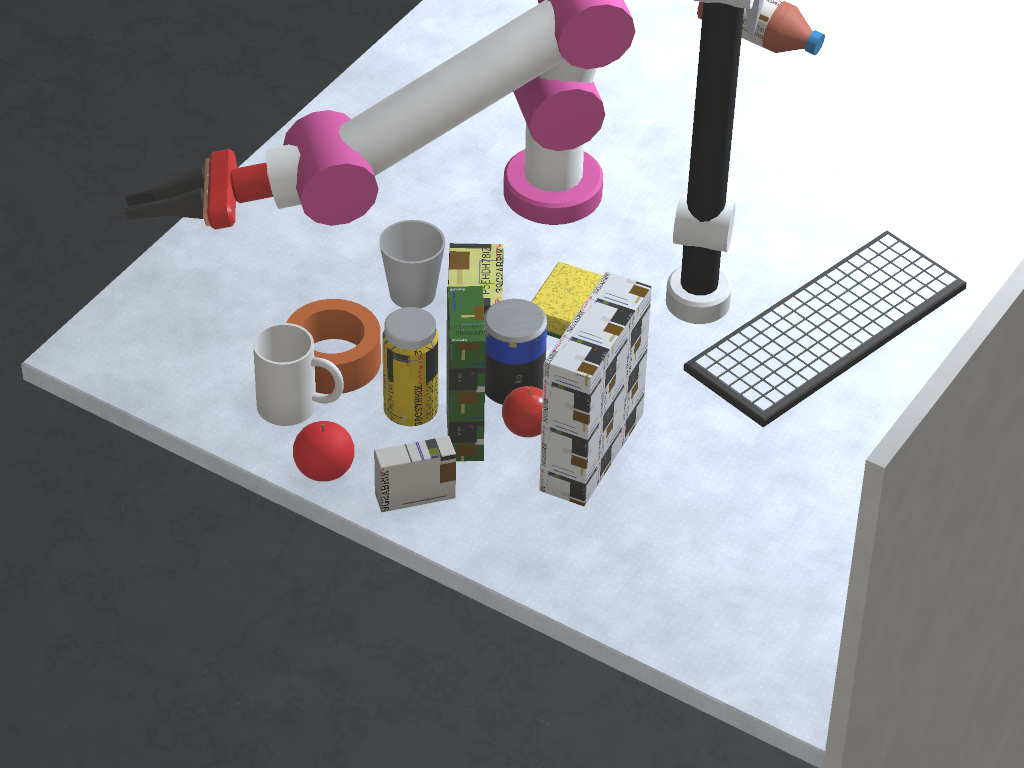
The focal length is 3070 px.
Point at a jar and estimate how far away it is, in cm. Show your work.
Location: (410, 366)
Edges: (383, 366), (437, 366)
Apparent size = 437 - 383 = 54 px
True size ≈ 6.1 cm
Depth = focal length · true size / apparent size = 3070 · 6.1 / 54 = 346.8 cm
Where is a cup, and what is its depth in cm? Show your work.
Location: (412, 261)
Edges: (384, 264), (440, 264)
Apparent size = 440 - 384 = 56 px
True size ≈ 6.6 cm
Depth = focal length · true size / apparent size = 3070 · 6.6 / 56 = 361.8 cm
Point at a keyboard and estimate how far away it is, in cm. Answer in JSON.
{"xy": [824, 328], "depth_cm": 365.8}
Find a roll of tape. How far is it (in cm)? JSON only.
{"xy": [346, 328], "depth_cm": 363.8}
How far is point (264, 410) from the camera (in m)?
3.54
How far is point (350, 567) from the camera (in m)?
4.42
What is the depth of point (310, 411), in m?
3.55
